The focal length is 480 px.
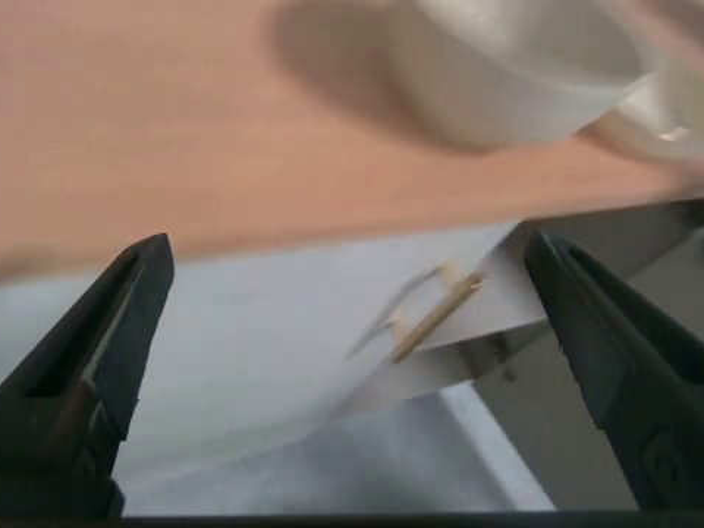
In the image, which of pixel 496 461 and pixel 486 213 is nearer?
pixel 486 213

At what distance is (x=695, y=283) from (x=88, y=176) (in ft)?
2.289

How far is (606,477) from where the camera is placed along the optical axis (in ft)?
2.596

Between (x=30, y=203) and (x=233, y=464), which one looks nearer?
(x=30, y=203)

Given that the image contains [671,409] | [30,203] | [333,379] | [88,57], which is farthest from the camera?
[333,379]

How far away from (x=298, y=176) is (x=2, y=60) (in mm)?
141

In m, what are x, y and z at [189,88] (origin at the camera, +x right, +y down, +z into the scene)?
(-0.081, -0.087, 0.233)

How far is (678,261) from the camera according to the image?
645 millimetres

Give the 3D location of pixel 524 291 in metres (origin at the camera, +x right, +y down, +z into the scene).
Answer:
(0.272, 0.043, 0.783)

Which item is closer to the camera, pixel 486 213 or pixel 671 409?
pixel 671 409

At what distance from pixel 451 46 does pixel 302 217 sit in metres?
0.124

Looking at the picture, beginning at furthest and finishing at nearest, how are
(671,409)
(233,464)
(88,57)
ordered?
(233,464) > (88,57) > (671,409)

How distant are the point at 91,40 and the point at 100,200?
0.115 metres

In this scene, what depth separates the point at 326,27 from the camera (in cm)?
32.8

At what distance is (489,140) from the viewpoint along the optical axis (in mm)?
277

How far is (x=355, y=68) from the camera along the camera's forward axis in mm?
302

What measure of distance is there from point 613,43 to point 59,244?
33.5 centimetres

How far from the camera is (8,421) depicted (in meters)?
0.070

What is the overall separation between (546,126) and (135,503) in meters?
0.819

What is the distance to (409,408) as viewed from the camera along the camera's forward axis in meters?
1.011

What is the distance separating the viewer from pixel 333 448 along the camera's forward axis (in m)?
0.917

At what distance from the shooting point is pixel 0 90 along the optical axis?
0.621 feet

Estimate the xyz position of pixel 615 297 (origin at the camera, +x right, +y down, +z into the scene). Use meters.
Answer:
(0.059, 0.007, 0.111)
